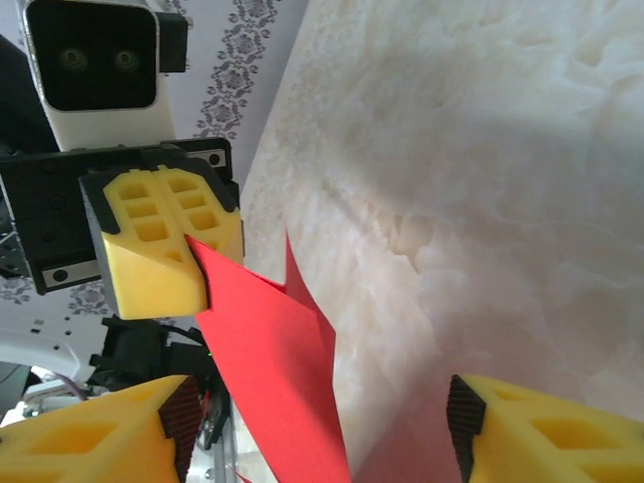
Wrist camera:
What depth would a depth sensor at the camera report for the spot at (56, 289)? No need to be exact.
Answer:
The depth is 19 centimeters.
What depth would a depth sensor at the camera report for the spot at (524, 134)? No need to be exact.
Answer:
The depth is 16 centimeters.
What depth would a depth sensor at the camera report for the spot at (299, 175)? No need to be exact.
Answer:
The depth is 42 centimeters.
